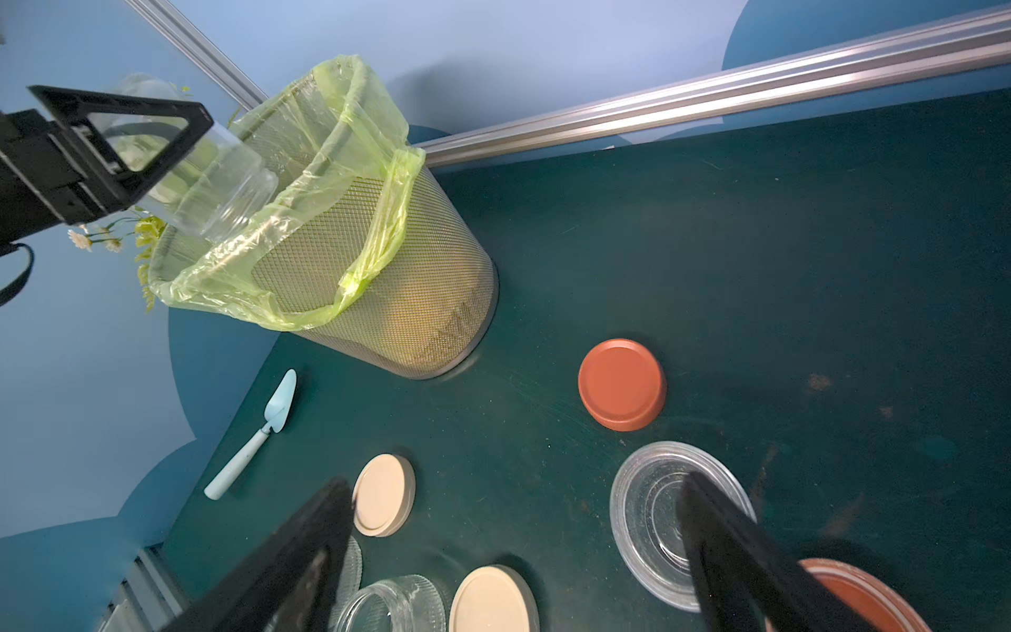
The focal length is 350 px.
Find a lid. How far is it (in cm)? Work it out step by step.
Position in the image: (623, 387)
Opposite edges: (589, 411), (654, 358)
Size in the image = √((654 − 589)² + (411 − 358)²) = 84 px
Actual size ≈ 8.0 cm
Depth = focal length × actual size ÷ size in the image = 350 × 8.0 ÷ 84 = 33.3 cm
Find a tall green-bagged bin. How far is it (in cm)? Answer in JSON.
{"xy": [356, 264], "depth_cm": 30.3}
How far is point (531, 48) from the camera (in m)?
0.448
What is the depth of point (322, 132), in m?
0.425
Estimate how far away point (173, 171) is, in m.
0.257
